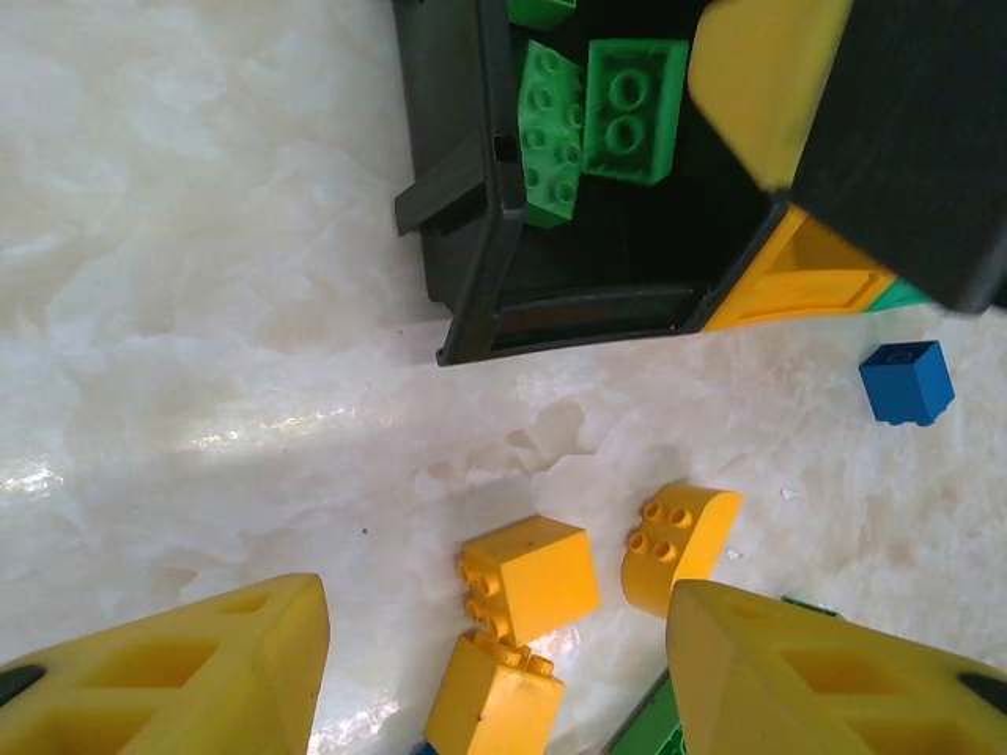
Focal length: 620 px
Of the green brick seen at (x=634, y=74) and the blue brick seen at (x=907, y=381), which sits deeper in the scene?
The blue brick

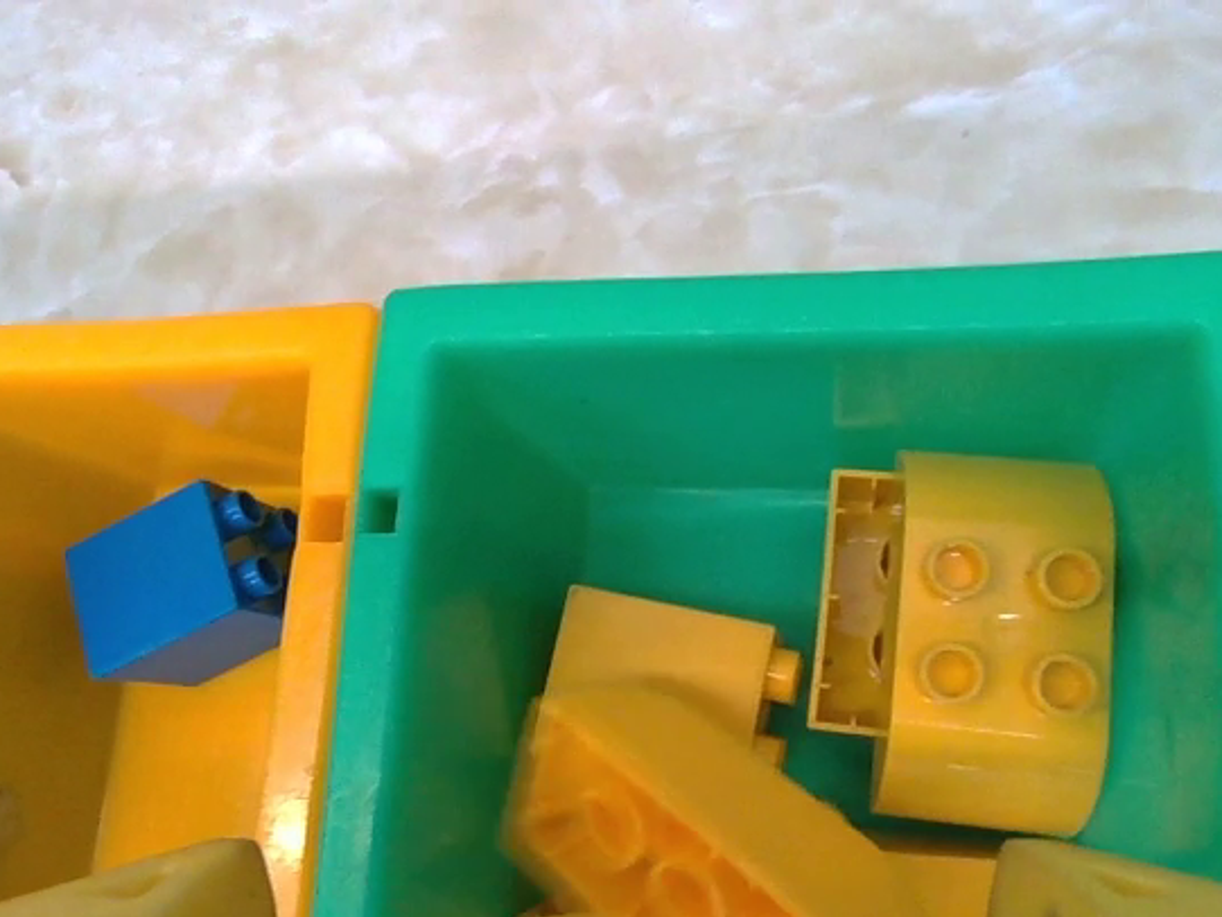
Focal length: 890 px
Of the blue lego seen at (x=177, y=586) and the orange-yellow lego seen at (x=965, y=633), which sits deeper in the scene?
The blue lego

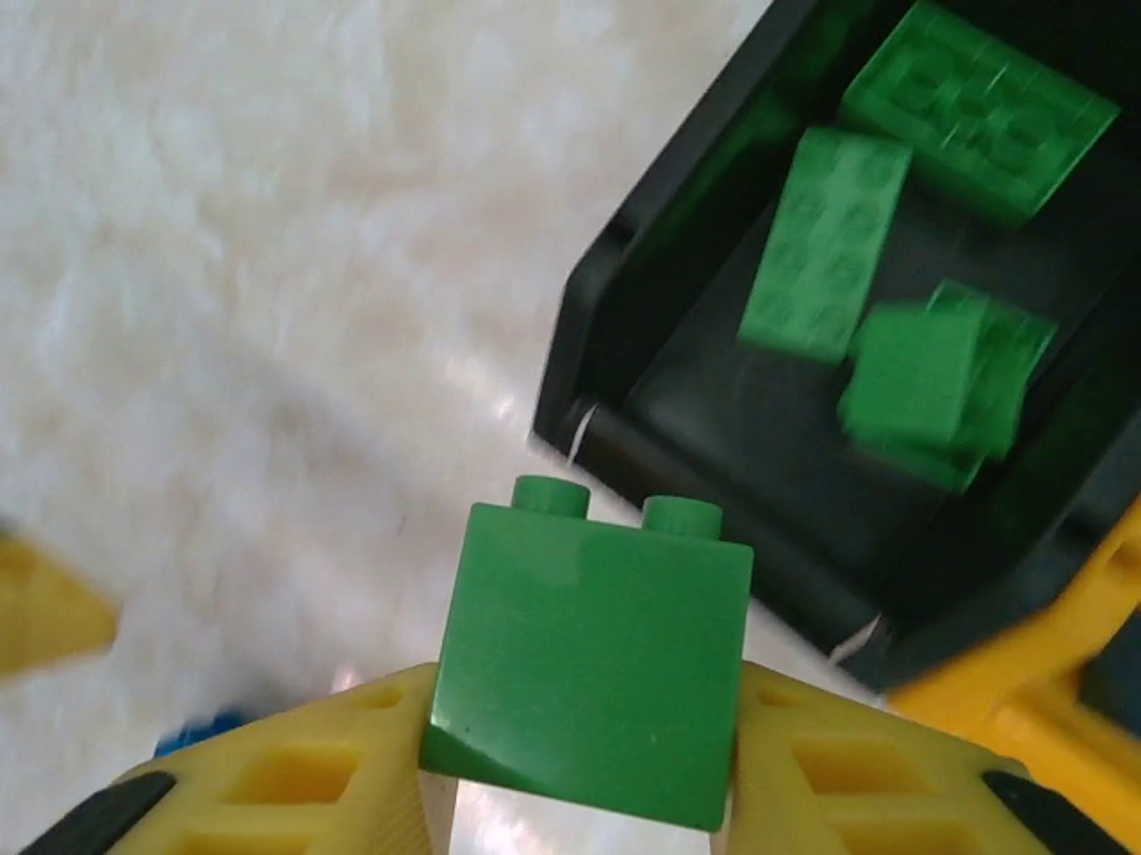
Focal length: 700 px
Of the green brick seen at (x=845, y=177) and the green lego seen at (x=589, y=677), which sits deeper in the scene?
The green brick

